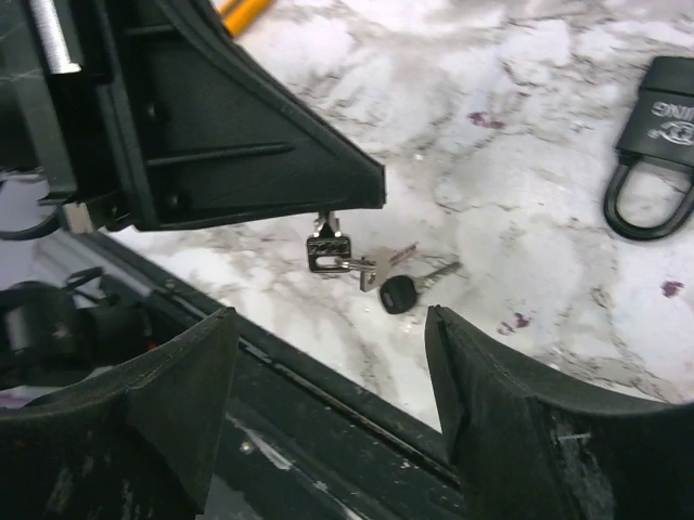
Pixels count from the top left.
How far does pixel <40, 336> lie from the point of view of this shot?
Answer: 347 millimetres
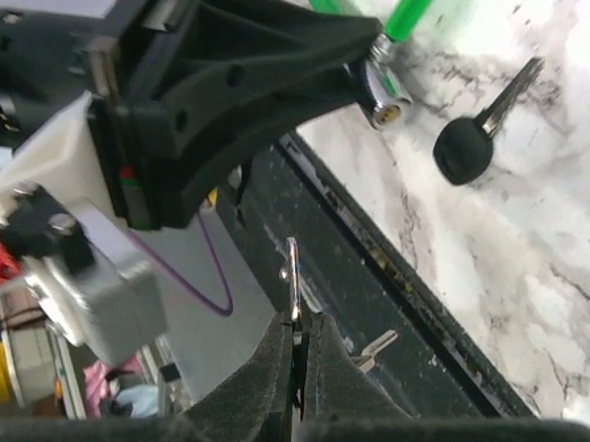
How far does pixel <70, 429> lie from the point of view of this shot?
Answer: 34 millimetres
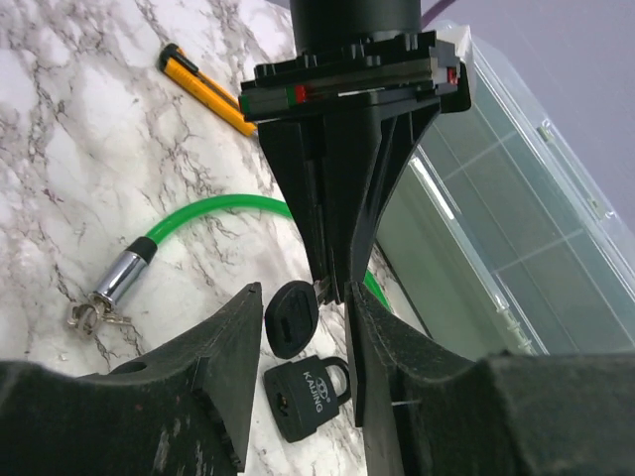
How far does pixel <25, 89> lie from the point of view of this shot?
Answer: 306 millimetres
